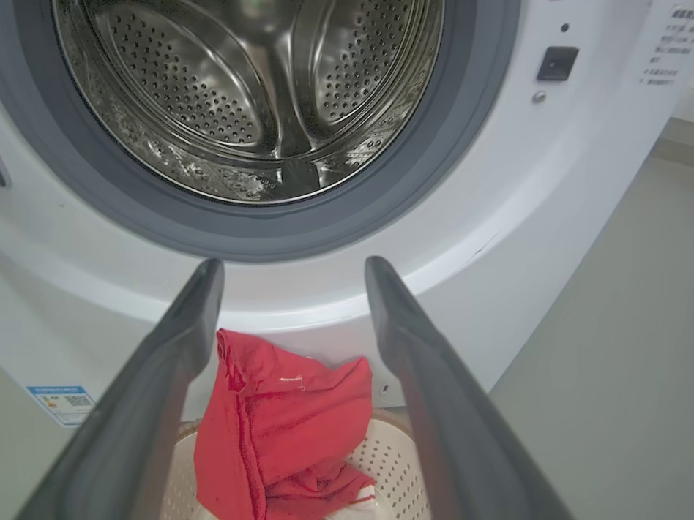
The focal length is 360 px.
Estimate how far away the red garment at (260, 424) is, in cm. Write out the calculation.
True size ≈ 17.2 cm
Edge pixels: (200, 424), (367, 424)
Apparent size = 367 - 200 = 167 px
Depth = focal length · true size / apparent size = 360 · 17.2 / 167 = 37.1 cm
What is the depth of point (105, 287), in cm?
33.7
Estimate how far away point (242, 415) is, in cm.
34.4
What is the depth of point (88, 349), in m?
0.375
